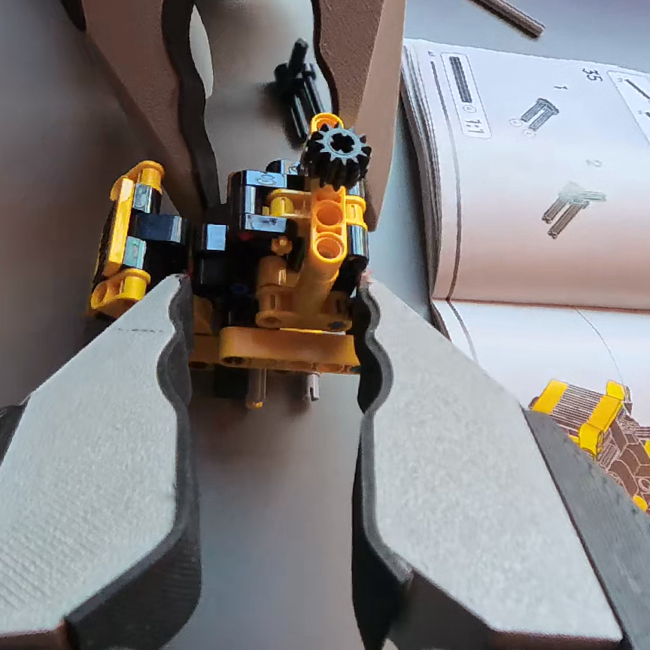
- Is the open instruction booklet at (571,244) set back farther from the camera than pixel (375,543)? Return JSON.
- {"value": true}
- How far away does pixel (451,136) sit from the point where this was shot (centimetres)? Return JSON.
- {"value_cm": 21.0}
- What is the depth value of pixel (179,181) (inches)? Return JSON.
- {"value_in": 6.1}
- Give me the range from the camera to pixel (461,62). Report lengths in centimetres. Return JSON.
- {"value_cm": 24.2}
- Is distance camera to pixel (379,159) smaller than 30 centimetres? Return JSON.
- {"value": true}
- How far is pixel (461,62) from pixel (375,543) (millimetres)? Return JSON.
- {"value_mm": 217}
